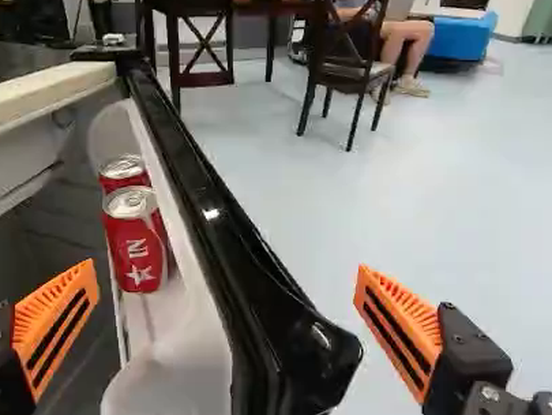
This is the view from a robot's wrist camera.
If I'm looking through this camera, how far away is pixel (49, 126)?
[A] 0.24 m
[B] 0.70 m
[C] 0.41 m
[D] 1.19 m
C
Is pixel (295, 34) in excess of 8 m from the lens?
[A] Yes
[B] No
B
Nearer to camera: pixel (503, 138), or pixel (504, 313)?
[A] pixel (504, 313)
[B] pixel (503, 138)
A
I need the actual distance from pixel (504, 313) to pixel (455, 51), not the on-screen one.
[A] 3.37 m
[B] 1.56 m
A
From where this photo was taken, how far away is pixel (455, 51)?
[A] 17.05 m
[B] 3.67 m
[C] 7.91 m
[D] 36.77 m
B
depth of pixel (340, 215)
[A] 3.29 m
[B] 1.54 m
B
